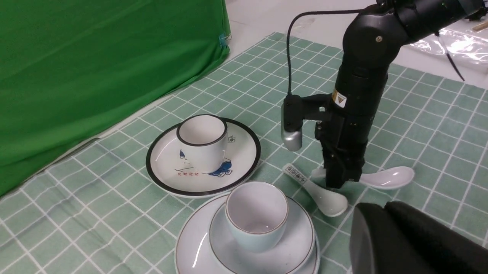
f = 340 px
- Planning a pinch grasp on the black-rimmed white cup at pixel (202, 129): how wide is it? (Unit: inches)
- About 2.7 in.
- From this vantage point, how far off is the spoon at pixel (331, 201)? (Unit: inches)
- About 19.2 in.
